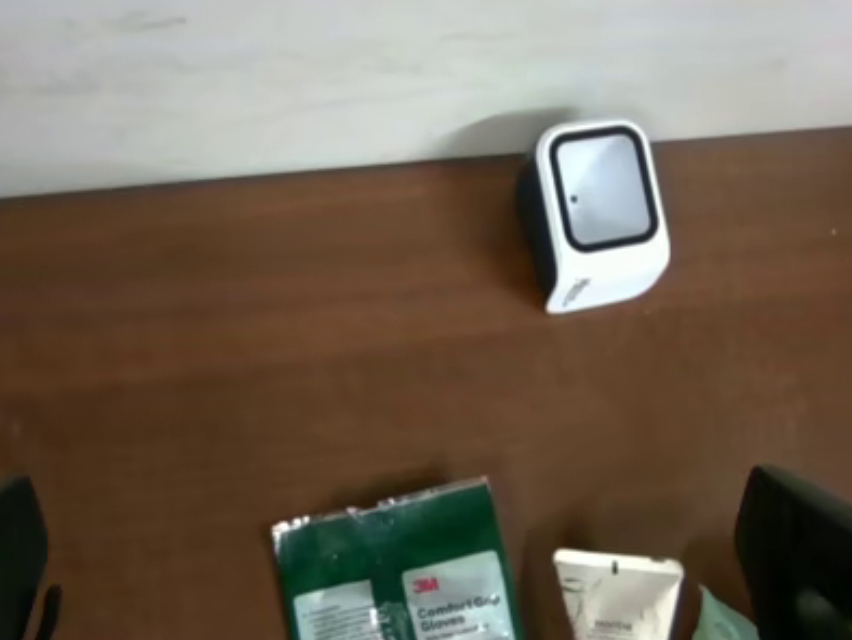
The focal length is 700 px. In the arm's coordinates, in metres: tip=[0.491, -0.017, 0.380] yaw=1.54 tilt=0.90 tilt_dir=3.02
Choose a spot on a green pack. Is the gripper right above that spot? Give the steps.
Green pack: at (396, 576)
Spot straight below the gripper: (317, 575)
Offset right in the image ≈ 0.049 m
Offset up in the image ≈ 0.000 m
Image right, in the arm's axes = (cos(yaw), sin(yaw)) = (cos(1.54), sin(1.54)) = (0.031, 1.000)
Image up, in the arm's axes = (-sin(yaw), cos(yaw)) = (-1.000, 0.031)
Move = offset right × image right + offset up × image up = 0.049 × (0.031, 1.000) + 0.000 × (-1.000, 0.031) = (0.002, 0.049) m
New position = tip + move = (0.491, -0.017) + (0.002, 0.049) = (0.493, 0.032) m
Distance to move = √(0.002² + 0.049²) = 0.049 m
Lined up (within 0.02 m)? 0.049 ≥ 0.02, so no
